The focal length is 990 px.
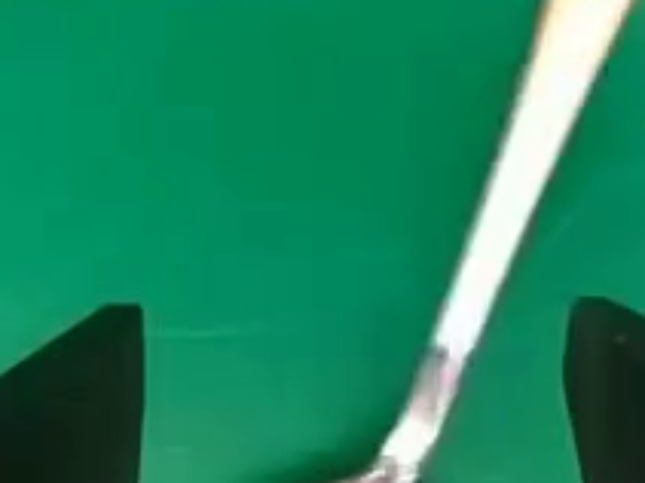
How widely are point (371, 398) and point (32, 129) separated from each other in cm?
6.5

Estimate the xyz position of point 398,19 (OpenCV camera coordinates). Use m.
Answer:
(0.010, -0.030, 0.134)

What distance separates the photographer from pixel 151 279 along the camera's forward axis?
0.148 m

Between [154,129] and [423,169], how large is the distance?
3.9 cm

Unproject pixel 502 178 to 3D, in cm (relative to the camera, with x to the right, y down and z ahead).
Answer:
(2.5, -0.9, 14.2)

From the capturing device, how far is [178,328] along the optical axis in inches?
5.93

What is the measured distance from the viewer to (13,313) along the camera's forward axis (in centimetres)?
15.0

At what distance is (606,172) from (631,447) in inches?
2.31

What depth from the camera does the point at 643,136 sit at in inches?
5.51

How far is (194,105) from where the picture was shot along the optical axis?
138 millimetres

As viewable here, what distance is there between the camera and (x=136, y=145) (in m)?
0.141

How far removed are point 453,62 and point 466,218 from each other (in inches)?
0.89

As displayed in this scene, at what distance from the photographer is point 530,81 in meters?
0.137

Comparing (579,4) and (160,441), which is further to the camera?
(160,441)

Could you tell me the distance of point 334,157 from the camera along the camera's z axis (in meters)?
0.141

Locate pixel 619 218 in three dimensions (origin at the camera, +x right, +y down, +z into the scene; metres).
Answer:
(0.042, -0.004, 0.144)

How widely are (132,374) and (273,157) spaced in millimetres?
54

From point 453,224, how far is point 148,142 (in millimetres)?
46

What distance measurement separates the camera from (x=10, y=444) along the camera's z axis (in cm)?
6.9
